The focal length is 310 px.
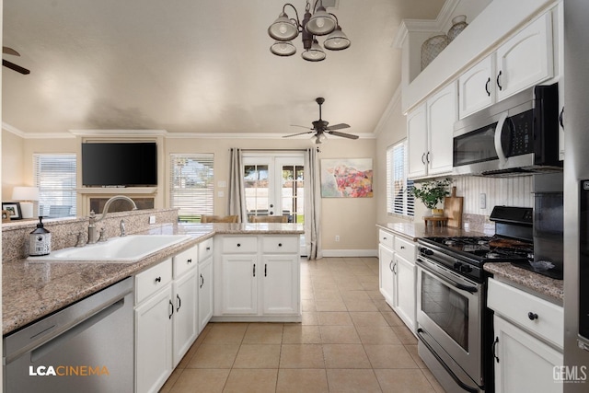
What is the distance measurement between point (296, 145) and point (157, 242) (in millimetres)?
3844

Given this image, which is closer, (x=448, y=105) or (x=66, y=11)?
(x=448, y=105)

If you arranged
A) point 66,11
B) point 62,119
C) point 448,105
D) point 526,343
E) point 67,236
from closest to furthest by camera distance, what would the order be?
1. point 526,343
2. point 67,236
3. point 448,105
4. point 66,11
5. point 62,119

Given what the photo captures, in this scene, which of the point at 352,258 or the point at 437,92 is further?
the point at 352,258

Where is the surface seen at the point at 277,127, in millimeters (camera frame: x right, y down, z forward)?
(-314, -1274, 5645)

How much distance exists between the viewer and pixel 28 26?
3312 millimetres

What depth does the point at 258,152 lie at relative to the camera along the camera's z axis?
592 cm

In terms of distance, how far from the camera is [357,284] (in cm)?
418

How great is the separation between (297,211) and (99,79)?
12.4ft

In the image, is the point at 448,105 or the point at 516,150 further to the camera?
the point at 448,105

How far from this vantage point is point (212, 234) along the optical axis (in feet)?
9.29

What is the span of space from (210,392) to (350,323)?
147cm

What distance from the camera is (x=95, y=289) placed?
1231mm

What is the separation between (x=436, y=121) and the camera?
8.84ft

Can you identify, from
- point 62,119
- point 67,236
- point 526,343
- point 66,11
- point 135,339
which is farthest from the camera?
point 62,119

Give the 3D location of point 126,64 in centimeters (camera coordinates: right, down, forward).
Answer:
(-217, -170, 395)

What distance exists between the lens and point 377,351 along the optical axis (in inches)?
95.9

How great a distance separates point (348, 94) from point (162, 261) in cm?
375

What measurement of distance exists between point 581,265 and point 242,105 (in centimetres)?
466

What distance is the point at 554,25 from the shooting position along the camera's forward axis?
60.3 inches

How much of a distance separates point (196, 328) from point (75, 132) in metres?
5.22

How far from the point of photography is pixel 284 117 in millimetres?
5285

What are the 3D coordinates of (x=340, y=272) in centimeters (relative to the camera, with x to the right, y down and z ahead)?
(72, 120, 481)
